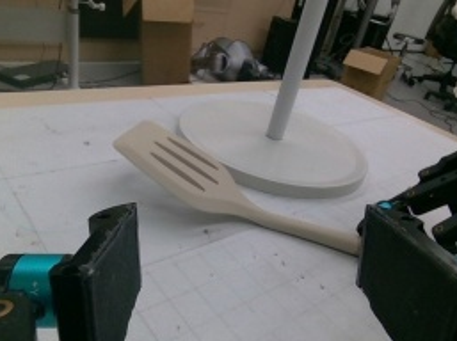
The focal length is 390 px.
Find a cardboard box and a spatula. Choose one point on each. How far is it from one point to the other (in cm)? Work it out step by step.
Cardboard box: pixel (372, 66), depth ≈ 281.0 cm
Spatula: pixel (189, 173), depth ≈ 29.3 cm
Difference in the image plane ≈ 158.2 cm
Depth difference = 281.0 - 29.3 = 251.7 cm
Straight-line distance = √(difference in the image plane² + depth difference²) = √(158.2² + 251.7²) = 297.3 cm
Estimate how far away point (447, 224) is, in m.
0.252
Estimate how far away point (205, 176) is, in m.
0.301
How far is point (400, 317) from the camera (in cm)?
8.5
